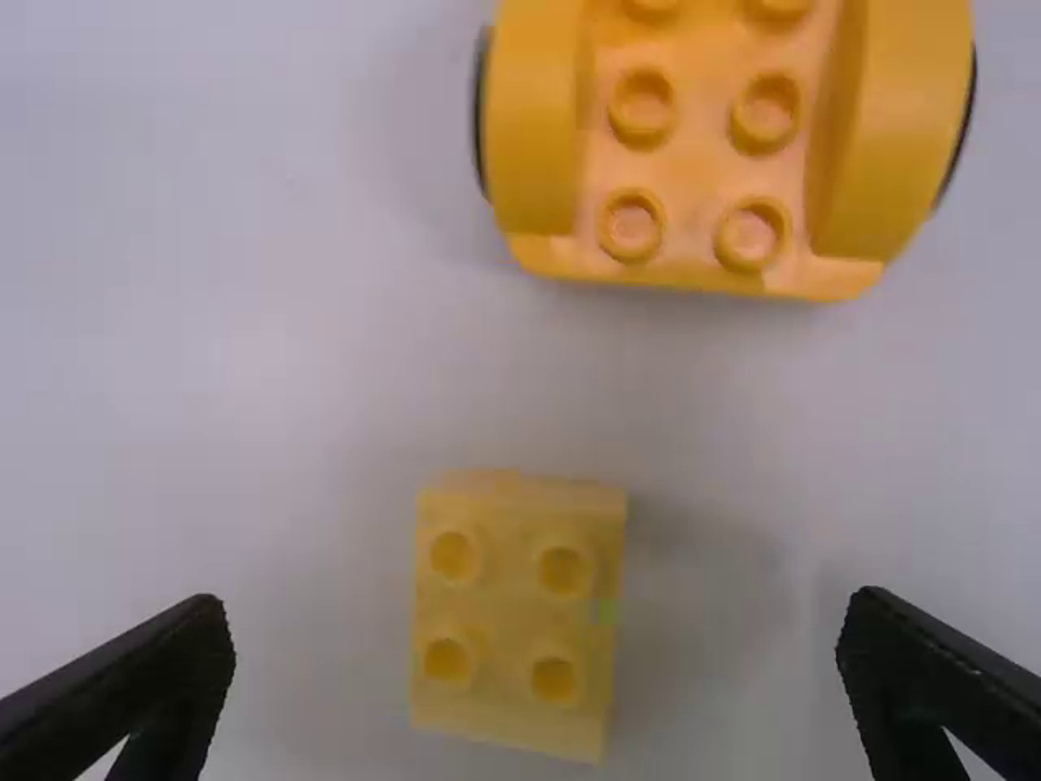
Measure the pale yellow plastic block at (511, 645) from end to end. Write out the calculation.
Physical size ≈ 4.1 cm
Endpoints: (503, 743), (525, 477)
Apparent size = √((525 − 503)² + (743 − 477)²) = 267 px
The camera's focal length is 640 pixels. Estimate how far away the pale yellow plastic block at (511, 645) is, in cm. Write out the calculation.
Distance = focal length × physical size ÷ apparent size = 640 × 4.1 ÷ 267 = 9.8 cm
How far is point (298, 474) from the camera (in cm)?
12.3
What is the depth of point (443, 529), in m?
0.094
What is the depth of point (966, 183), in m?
0.099
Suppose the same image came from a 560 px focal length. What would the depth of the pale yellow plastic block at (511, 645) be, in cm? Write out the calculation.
Distance = focal length × physical size ÷ apparent size = 560 × 4.1 ÷ 267 = 8.6 cm
